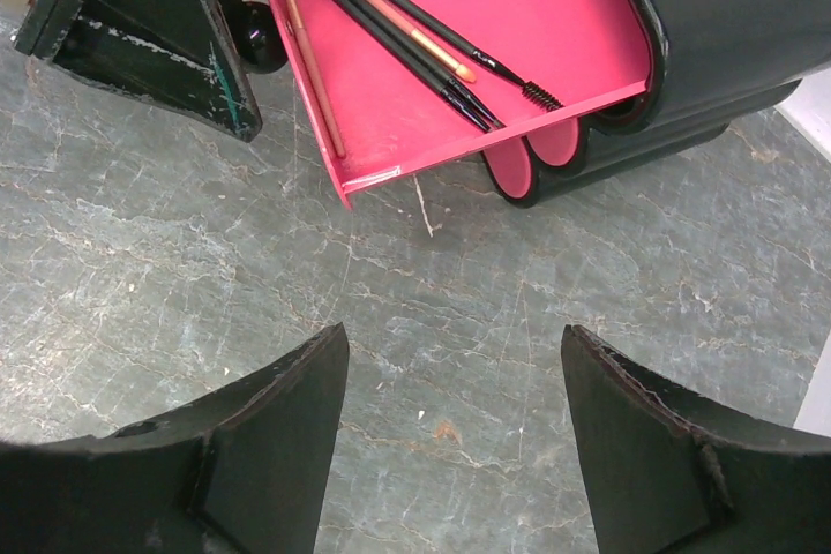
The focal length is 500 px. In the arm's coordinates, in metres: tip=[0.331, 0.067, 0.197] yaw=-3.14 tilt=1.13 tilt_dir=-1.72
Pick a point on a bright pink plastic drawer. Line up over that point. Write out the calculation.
Bright pink plastic drawer: pixel (571, 45)
Where the gripper would land: (364, 363)
Gap right in the image ≈ 0.076 m
Gap up in the image ≈ 0.151 m
Image right, in the arm's axes = (cos(yaw), sin(yaw)) = (cos(-3.14), sin(-3.14)) = (-1.000, -0.002)
Image up, in the arm's axes = (-sin(yaw), cos(yaw)) = (0.002, -1.000)
Move = gap right * image right + gap up * image up = 0.076 * (-1.000, -0.002) + 0.151 * (0.002, -1.000) = (-0.076, -0.151) m
New position = tip + move = (0.331, 0.067) + (-0.076, -0.151) = (0.255, -0.084) m
Length of the move = sqrt((-0.076)^2 + (-0.151)^2) = 0.169 m
Lined up to begin with (within 0.02 m)? 0.169 >= 0.02, so no
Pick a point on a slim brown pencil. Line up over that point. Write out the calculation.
Slim brown pencil: pixel (300, 34)
Where the gripper would land: (364, 363)
Gap right in the image ≈ -0.053 m
Gap up in the image ≈ 0.144 m
Image right, in the arm's axes = (cos(yaw), sin(yaw)) = (cos(-3.14), sin(-3.14)) = (-1.000, -0.002)
Image up, in the arm's axes = (-sin(yaw), cos(yaw)) = (0.002, -1.000)
Move = gap right * image right + gap up * image up = -0.053 * (-1.000, -0.002) + 0.144 * (0.002, -1.000) = (0.053, -0.144) m
New position = tip + move = (0.331, 0.067) + (0.053, -0.144) = (0.384, -0.077) m
Length of the move = sqrt(0.053^2 + (-0.144)^2) = 0.153 m
Lined up to begin with (within 0.02 m)? 0.153 >= 0.02, so no
